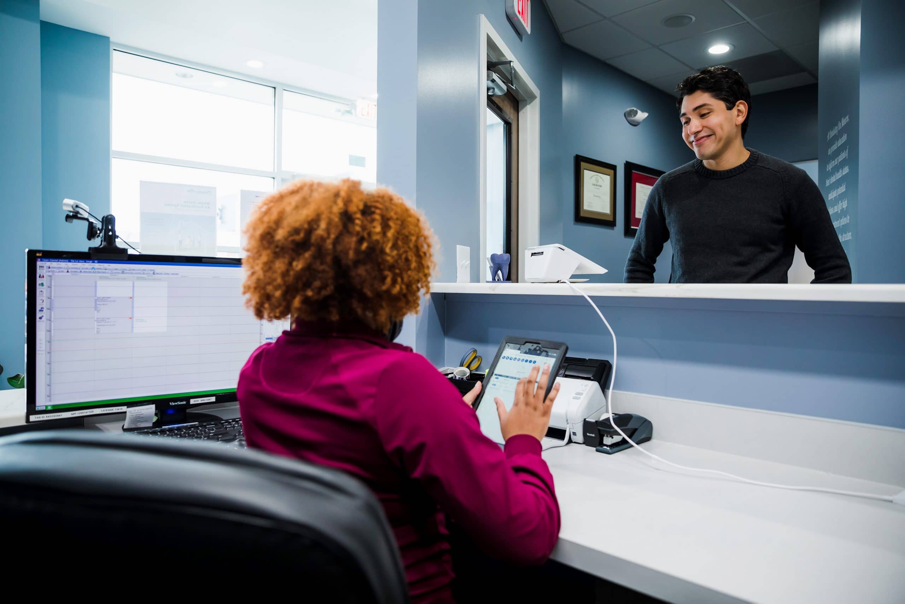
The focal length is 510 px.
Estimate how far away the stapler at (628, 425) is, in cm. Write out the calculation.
Endpoints: (584, 440), (652, 426)
Physical size ≈ 15.7 cm
Apparent size = √((652 - 584)² + (440 - 426)²) = 69 px
Distance = focal length × physical size / apparent size = 510 × 15.7 / 69 = 116.0 cm
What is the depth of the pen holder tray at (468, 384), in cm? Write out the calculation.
Endpoints: (451, 382), (485, 374)
Physical size ≈ 9.3 cm
Apparent size = √((485 - 451)² + (382 - 374)²) = 35 px
Distance = focal length × physical size / apparent size = 510 × 9.3 / 35 = 135.5 cm
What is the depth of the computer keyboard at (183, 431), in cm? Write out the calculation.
Endpoints: (134, 432), (245, 444)
Physical size ≈ 24.9 cm
Apparent size = √((245 - 134)² + (444 - 432)²) = 112 px
Distance = focal length × physical size / apparent size = 510 × 24.9 / 112 = 113.4 cm
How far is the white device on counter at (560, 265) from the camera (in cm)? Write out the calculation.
Endpoints: (524, 269), (606, 269)
Physical size ≈ 21.6 cm
Apparent size = 606 - 524 = 82 px
Distance = focal length × physical size / apparent size = 510 × 21.6 / 82 = 134.3 cm
